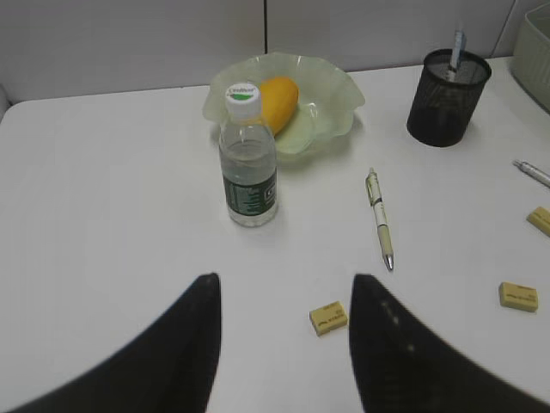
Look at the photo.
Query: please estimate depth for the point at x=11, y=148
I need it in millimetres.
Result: The camera is 578 millimetres from the point at x=11, y=148.
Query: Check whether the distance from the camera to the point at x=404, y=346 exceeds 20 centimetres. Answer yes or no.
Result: no
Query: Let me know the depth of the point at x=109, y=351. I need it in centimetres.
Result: Roughly 39.6 centimetres from the viewpoint.
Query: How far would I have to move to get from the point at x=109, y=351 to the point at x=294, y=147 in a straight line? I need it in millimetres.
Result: About 327 millimetres.
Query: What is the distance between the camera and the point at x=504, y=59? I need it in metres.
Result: Maybe 0.720 metres.
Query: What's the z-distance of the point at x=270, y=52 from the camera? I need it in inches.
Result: It's about 25.8 inches away.
